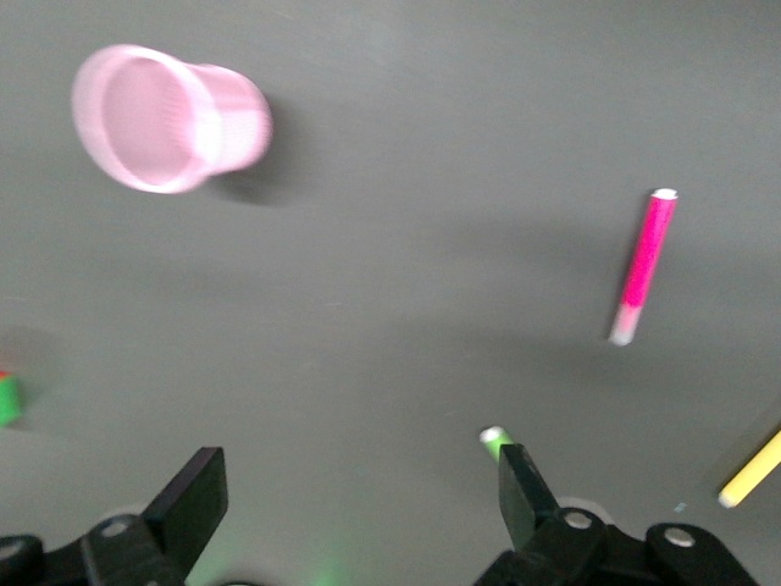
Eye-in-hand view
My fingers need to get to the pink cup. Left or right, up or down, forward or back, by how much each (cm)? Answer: 17.7 cm left, then 18.5 cm up, then 23.3 cm forward
